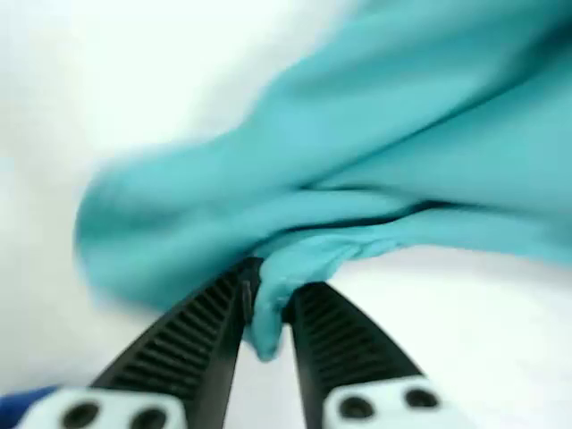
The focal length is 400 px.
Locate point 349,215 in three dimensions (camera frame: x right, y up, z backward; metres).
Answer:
(0.021, 0.000, -0.135)

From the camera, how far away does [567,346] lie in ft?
0.485

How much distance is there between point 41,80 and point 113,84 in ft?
0.087

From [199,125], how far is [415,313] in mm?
103

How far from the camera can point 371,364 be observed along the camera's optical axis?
0.088 metres

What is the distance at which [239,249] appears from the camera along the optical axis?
143 millimetres

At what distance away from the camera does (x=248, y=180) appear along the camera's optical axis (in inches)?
5.24

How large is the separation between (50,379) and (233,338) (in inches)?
4.64

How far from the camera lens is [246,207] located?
138 millimetres

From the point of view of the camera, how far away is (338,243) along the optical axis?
0.442 ft

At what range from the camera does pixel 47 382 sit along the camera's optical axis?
0.177m

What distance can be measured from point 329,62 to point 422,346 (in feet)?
0.355

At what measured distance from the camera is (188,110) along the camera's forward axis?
5.45 inches

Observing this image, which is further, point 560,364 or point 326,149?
point 560,364

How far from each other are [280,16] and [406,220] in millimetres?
76

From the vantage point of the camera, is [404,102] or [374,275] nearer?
[404,102]

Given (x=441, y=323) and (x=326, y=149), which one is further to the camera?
(x=441, y=323)

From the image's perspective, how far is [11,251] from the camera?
162mm

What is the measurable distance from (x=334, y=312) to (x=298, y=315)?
1.0 cm

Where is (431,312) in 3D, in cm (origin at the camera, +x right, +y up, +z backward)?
(5.4, -3.6, -15.0)

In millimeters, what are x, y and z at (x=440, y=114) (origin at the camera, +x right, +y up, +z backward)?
(48, 31, -126)
